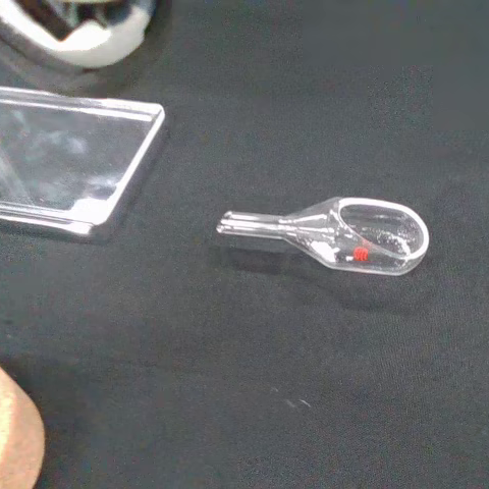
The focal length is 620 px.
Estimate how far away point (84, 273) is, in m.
0.32
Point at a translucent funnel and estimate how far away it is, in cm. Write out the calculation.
Location: (354, 234)
Opposite edges: (221, 219), (427, 242)
Size in the image = sqrt((427 - 221)**2 + (242 - 219)**2) = 207 px
Physical size ~ 10.8 cm
Depth = focal length * physical size / size in the image = 620 * 10.8 / 207 = 32.3 cm
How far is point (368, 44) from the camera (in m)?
0.43
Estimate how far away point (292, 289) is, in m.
0.31
